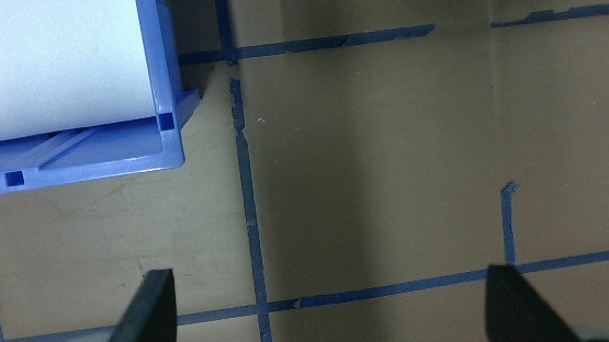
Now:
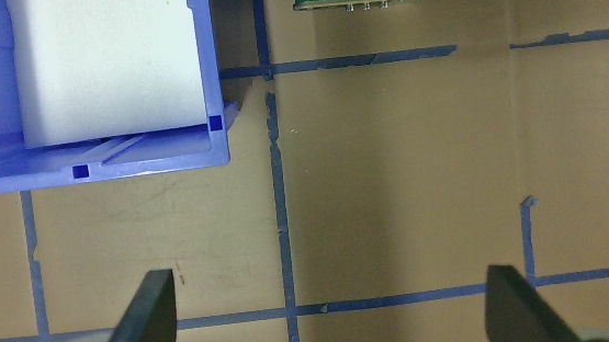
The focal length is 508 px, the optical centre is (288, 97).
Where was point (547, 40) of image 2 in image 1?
[530, 17]
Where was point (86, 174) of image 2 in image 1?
[21, 182]
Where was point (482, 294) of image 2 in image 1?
[460, 285]
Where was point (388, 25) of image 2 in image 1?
[361, 4]
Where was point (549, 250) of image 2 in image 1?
[529, 237]
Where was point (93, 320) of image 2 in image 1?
[51, 324]
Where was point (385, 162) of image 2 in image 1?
[359, 151]
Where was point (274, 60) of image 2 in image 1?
[238, 44]
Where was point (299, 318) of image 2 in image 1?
[270, 315]
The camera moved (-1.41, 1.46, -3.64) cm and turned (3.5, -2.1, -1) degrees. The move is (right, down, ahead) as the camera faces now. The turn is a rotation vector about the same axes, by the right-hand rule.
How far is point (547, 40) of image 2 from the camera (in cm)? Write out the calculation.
Same point in image 1: (530, 17)
Lens distortion: small
With the camera's turn undone = (530, 17) rotated by (-3.5, 2.1, 1) degrees = (552, 52)
Disparity in y = 52 − 40 = 12 px
Pixels from centre = 52 − 97 = -45 px
Depth = (focal length × move down − pixels from centre × move ahead) ÷ disparity = (508 × 1.46 − (-45) × (-3.64)) ÷ 12 = (741.68 − 163.8) ÷ 12 = 577.88 ÷ 12 = 48.2 cm
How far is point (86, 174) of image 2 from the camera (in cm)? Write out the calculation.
Same point in image 1: (21, 182)
Lens distortion: small
With the camera's turn undone = (21, 182) rotated by (-3.5, 2.1, 1) degrees = (40, 208)
Disparity in x = 40 − 86 = -46 px
Pixels from centre = 40 − 288 = -248 px
Depth = (focal length × move right − pixels from centre × move ahead) ÷ disparity = (508 × (-1.41) − (-248) × (-3.64)) ÷ (-46) = (-716.28 − 902.72) ÷ (-46) = -1619 ÷ (-46) = 35.2 cm
